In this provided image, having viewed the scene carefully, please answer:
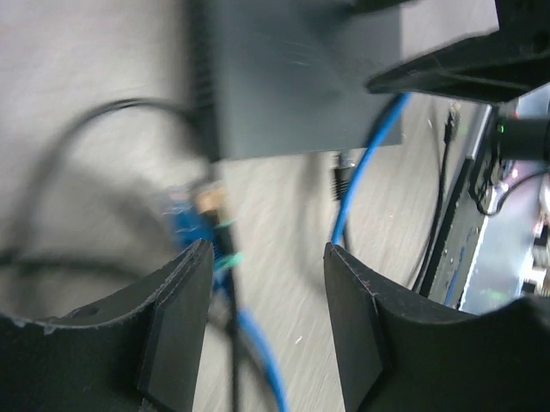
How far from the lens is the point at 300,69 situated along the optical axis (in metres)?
0.17

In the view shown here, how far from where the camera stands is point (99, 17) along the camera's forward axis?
13.3 cm

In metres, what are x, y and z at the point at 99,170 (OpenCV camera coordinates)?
(-0.074, -0.016, 0.141)

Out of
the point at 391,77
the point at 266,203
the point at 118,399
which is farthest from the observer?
the point at 266,203

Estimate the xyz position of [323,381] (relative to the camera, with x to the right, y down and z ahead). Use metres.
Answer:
(0.039, 0.143, 0.276)

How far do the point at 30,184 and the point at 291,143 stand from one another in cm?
11.5

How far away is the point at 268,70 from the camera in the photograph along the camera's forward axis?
158 millimetres

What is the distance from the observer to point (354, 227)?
27.6 centimetres

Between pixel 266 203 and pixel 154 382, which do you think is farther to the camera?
pixel 266 203

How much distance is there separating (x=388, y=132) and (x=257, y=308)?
152 mm

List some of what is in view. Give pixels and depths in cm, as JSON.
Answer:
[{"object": "switch port", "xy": [345, 160], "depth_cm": 21.5}, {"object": "plug", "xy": [208, 202], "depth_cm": 17.1}]

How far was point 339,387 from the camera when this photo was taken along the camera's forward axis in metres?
0.29

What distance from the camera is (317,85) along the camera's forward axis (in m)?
0.18

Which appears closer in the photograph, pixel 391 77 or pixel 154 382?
pixel 154 382

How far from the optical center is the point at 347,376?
106 mm

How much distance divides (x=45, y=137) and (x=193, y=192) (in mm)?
67

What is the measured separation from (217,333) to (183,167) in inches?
3.82

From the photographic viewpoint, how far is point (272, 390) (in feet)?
0.74
